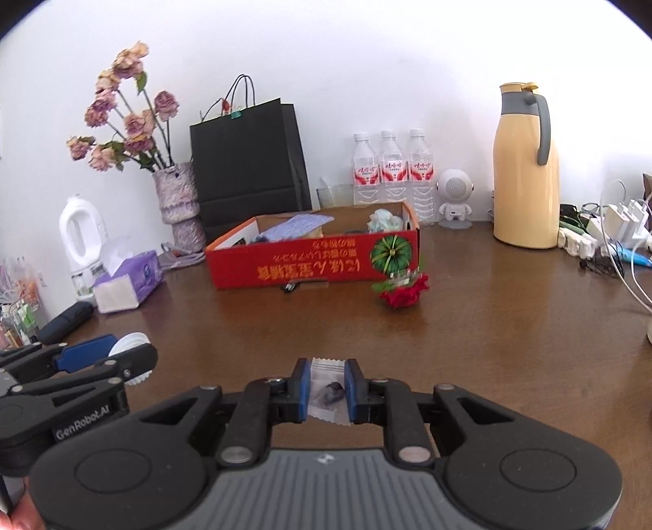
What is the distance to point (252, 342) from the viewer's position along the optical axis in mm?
323

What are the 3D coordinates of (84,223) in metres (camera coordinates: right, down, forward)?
(-0.511, -0.149, 0.475)

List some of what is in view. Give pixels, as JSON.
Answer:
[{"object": "small clear sachet", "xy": [328, 394]}]

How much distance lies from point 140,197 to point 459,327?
0.930 m

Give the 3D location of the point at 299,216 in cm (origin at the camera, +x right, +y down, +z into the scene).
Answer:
(-5.3, -14.8, 56.6)

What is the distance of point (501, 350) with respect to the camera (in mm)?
248

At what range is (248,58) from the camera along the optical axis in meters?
0.571

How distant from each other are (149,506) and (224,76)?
853 millimetres

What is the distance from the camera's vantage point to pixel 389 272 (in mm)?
414

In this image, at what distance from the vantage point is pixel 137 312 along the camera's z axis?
1.462 feet

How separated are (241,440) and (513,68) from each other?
2.782ft

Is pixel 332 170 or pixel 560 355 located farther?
pixel 332 170

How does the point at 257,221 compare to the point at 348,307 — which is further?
the point at 257,221

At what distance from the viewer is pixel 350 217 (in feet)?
1.978

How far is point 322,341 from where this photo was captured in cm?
31.1

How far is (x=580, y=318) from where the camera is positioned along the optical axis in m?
0.259

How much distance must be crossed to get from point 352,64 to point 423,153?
0.272 meters

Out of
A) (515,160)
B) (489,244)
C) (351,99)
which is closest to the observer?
(515,160)
